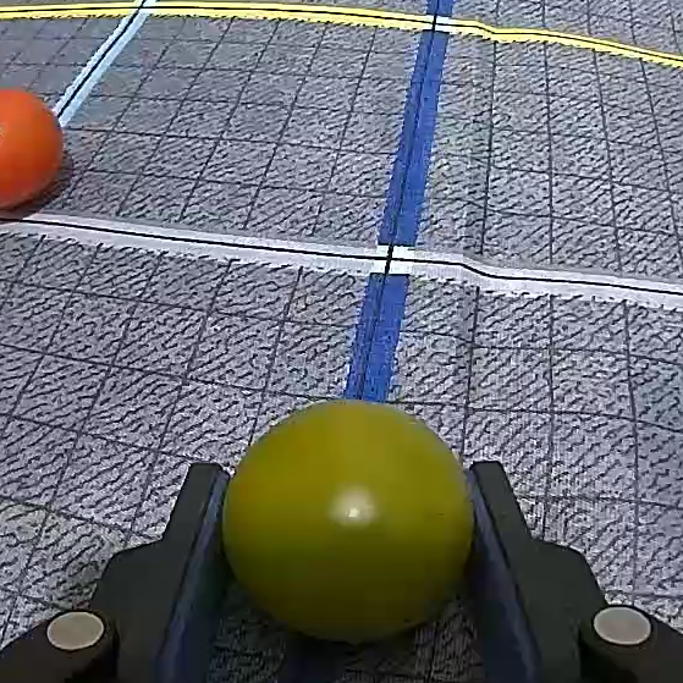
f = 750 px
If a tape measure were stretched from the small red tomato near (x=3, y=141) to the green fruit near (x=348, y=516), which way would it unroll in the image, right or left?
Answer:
Right
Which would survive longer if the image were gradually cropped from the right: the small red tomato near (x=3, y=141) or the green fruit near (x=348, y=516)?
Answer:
The small red tomato
